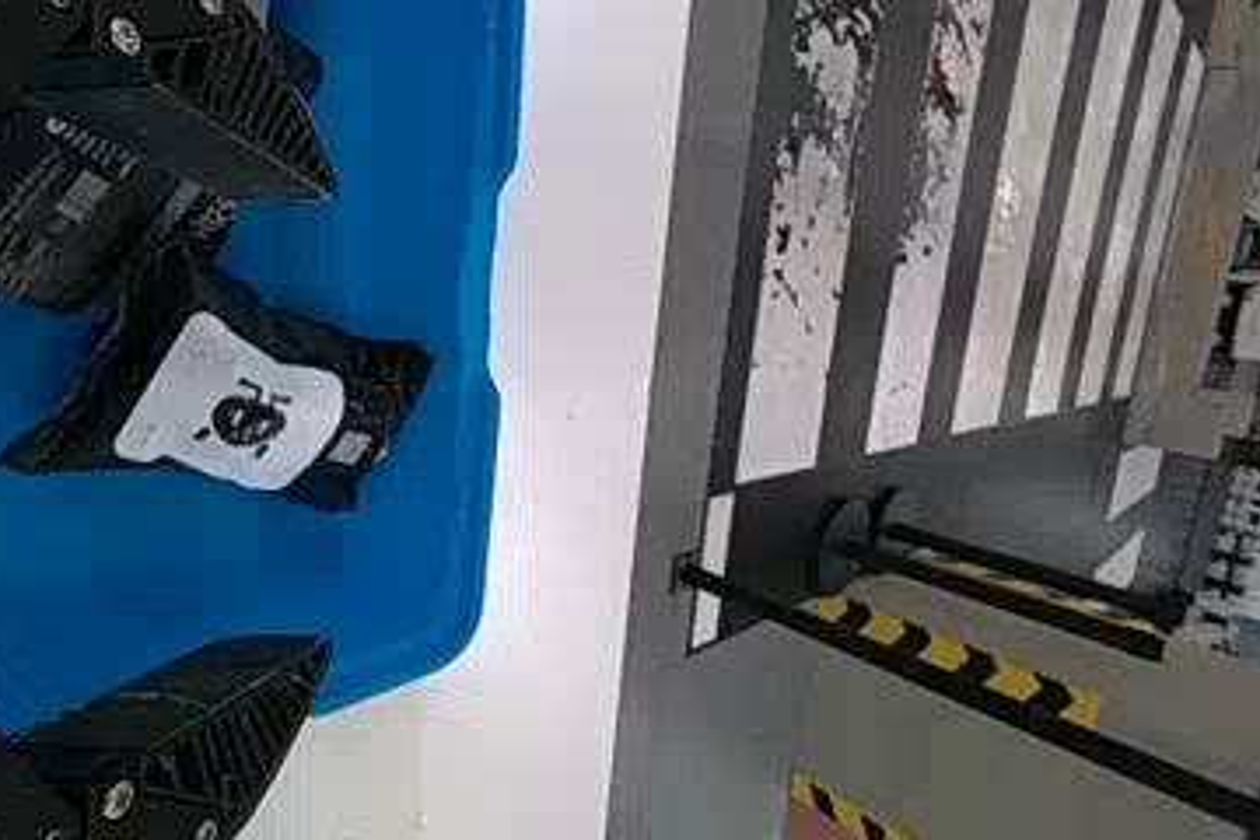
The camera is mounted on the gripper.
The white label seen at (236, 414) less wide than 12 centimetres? Yes
